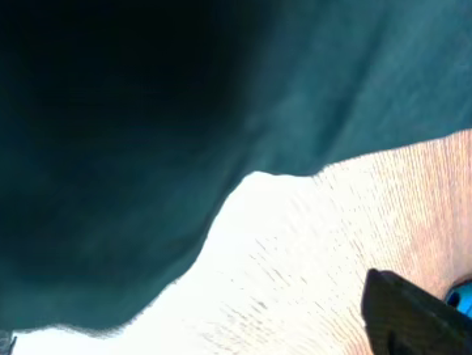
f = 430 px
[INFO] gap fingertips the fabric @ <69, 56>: 5.7 cm.
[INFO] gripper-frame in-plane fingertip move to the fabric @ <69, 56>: Left by 2.4 cm, up by 5.1 cm.
